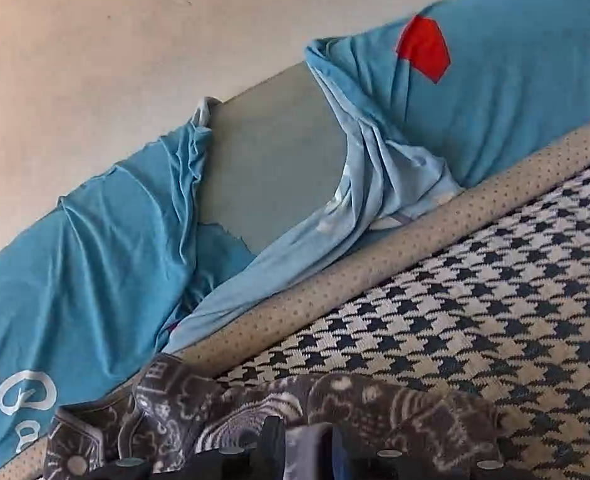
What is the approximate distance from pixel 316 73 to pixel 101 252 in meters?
0.228

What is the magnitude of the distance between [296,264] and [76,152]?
248 millimetres

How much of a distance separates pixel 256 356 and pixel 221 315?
0.143 ft

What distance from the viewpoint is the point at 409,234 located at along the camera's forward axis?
14.08 inches

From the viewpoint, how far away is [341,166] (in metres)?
0.373

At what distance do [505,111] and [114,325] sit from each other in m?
0.388

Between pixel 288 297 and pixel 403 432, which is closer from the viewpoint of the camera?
pixel 403 432

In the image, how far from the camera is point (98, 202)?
0.367 m

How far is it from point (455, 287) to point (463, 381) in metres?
0.083

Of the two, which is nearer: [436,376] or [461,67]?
[436,376]

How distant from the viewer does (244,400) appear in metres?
0.286

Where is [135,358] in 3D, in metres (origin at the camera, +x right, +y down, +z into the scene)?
(-0.136, 0.097, 0.372)

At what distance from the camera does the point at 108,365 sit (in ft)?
1.218

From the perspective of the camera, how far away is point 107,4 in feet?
1.243

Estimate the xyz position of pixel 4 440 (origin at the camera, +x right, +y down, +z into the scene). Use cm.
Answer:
(-29.4, 18.6, 36.9)

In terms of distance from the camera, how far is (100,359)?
1.223 feet

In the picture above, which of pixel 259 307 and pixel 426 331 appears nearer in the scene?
pixel 426 331

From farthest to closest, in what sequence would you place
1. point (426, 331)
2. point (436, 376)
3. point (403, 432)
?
point (426, 331) → point (436, 376) → point (403, 432)

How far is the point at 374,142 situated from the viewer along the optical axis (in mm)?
361

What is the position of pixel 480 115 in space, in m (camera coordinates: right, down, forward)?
(0.159, -0.114, 0.378)

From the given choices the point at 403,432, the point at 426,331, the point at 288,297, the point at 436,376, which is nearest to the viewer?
the point at 403,432

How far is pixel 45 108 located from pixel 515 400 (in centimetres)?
45.5

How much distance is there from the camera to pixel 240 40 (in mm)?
418
